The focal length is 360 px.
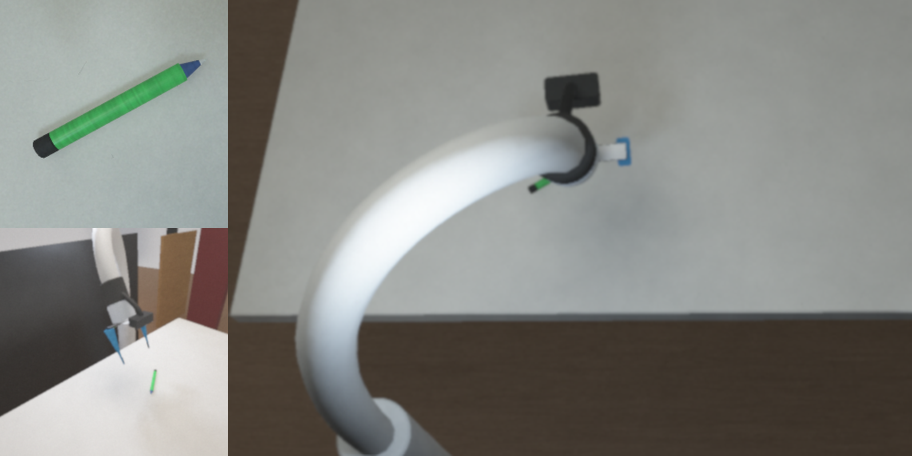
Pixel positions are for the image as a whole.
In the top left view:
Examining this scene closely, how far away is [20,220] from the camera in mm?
217

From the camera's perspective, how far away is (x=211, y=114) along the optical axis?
205mm

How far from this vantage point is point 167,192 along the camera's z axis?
20.5cm

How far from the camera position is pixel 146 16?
217mm

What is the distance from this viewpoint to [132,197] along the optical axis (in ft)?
0.683

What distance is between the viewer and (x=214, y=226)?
0.199 metres

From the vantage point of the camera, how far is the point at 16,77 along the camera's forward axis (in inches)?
8.89
